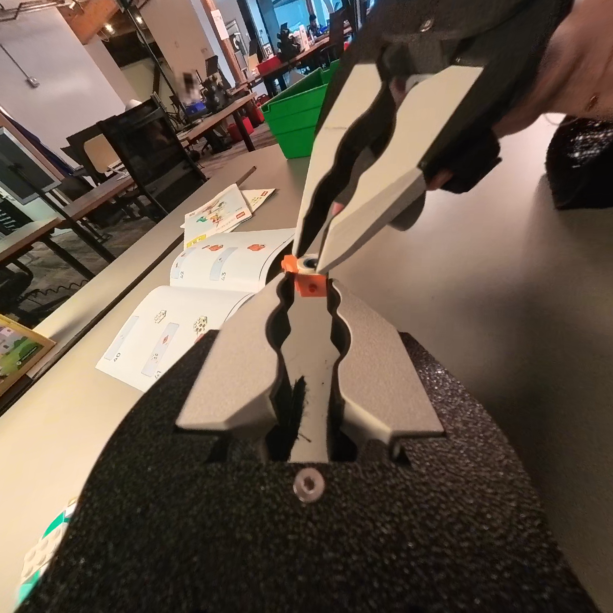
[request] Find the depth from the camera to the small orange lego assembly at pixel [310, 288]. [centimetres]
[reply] approx. 15.0 centimetres
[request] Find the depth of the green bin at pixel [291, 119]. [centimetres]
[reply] approx. 47.1 centimetres
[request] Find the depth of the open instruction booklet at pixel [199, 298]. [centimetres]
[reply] approx. 28.6 centimetres
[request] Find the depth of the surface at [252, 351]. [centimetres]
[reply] approx. 8.6 centimetres
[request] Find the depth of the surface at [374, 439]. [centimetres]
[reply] approx. 6.0 centimetres
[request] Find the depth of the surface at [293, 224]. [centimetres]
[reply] approx. 35.2 centimetres
